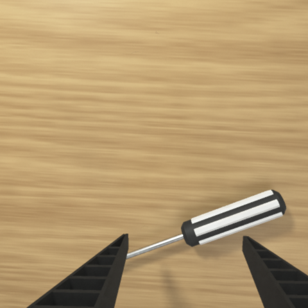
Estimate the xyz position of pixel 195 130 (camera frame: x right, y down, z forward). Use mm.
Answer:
(32, -18, 202)

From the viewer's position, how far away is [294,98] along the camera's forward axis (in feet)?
0.63

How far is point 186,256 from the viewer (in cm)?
22.4

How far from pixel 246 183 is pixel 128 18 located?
15.1 cm

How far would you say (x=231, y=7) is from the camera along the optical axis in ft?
0.60

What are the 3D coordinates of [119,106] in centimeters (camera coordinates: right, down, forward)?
(-2.6, -3.6, 20.3)

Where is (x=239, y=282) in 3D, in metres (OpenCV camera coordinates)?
(0.073, 0.110, 0.225)

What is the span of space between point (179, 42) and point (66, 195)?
0.15 meters

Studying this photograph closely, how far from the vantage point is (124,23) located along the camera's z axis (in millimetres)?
191

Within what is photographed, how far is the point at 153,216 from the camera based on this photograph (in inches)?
8.62

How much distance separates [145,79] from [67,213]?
4.97 inches

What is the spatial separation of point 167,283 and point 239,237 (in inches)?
2.93

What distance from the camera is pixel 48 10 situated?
0.19m

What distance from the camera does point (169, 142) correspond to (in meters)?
0.21

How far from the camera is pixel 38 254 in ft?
0.77

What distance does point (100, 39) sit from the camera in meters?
0.20

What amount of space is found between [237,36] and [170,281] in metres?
0.20
